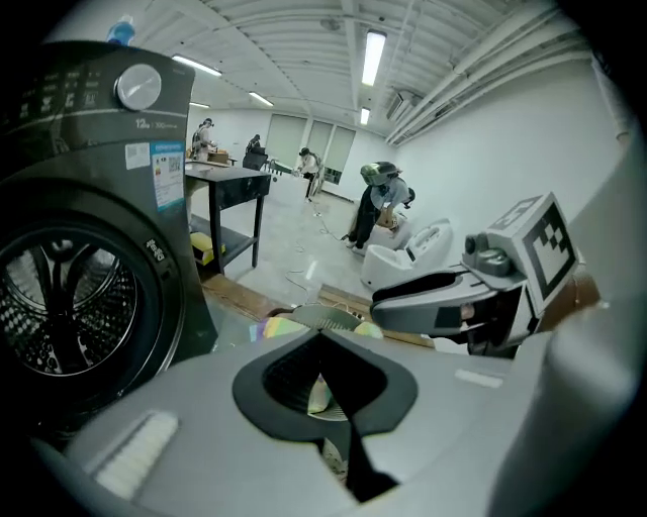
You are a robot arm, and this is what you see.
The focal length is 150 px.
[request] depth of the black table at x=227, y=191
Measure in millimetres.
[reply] ~635 millimetres
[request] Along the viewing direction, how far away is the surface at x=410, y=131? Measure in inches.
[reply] ~106.6 inches
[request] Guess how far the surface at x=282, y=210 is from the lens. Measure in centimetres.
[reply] ~279.5 centimetres
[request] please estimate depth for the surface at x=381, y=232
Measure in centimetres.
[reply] ~210.7 centimetres
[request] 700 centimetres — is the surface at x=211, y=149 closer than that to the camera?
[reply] yes
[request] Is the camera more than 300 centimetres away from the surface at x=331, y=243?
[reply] no
